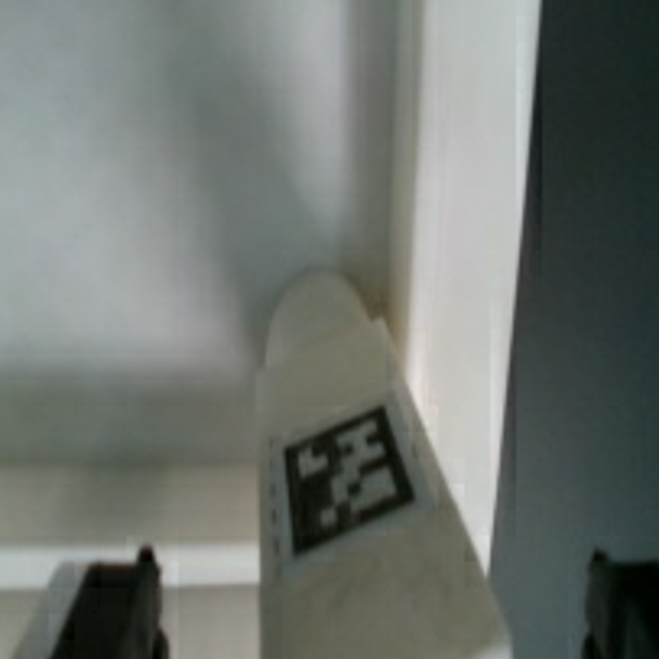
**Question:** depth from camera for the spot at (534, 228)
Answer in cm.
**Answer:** The camera is 15.5 centimeters from the spot at (534, 228).

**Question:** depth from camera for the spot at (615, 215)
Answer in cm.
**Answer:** The camera is 15.7 centimeters from the spot at (615, 215).

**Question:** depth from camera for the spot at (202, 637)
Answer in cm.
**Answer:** The camera is 14.2 centimeters from the spot at (202, 637).

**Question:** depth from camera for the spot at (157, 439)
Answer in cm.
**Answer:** The camera is 15.1 centimeters from the spot at (157, 439).

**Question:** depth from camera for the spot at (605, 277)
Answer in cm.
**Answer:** The camera is 16.1 centimeters from the spot at (605, 277).

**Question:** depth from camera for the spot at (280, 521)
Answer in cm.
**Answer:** The camera is 8.8 centimeters from the spot at (280, 521).

